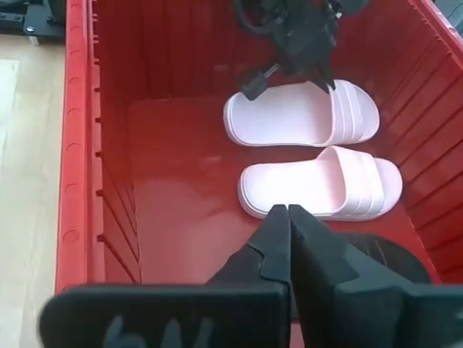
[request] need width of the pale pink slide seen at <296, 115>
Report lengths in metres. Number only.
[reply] 0.093
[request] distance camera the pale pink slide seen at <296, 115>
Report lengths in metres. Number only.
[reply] 0.473
